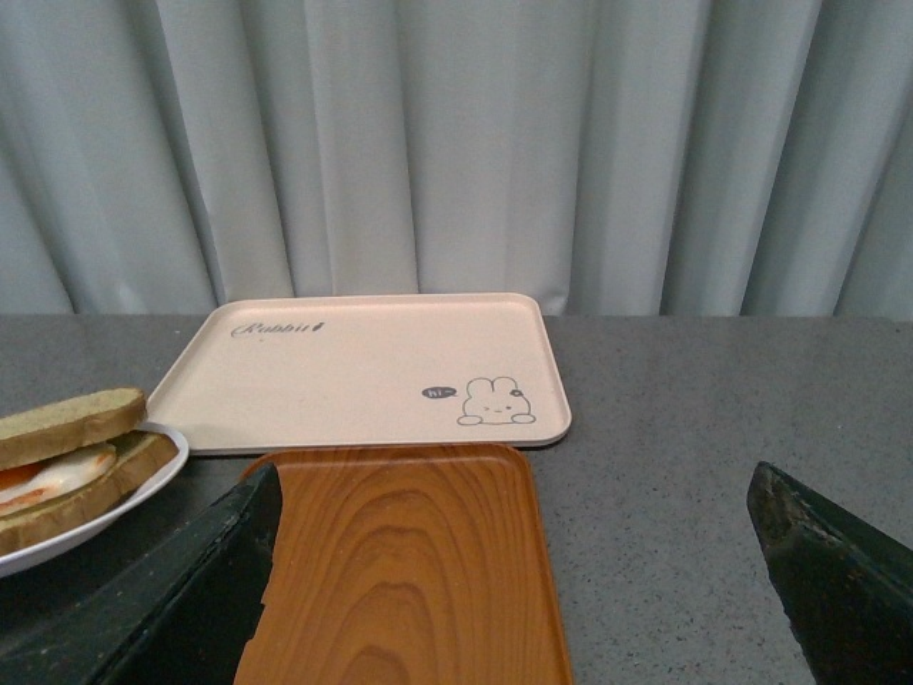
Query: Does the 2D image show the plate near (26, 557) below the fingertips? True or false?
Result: true
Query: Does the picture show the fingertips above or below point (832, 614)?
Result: above
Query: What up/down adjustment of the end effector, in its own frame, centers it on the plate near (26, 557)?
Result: 18.0 cm down
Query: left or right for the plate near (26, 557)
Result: left
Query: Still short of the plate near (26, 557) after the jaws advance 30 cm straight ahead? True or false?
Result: false
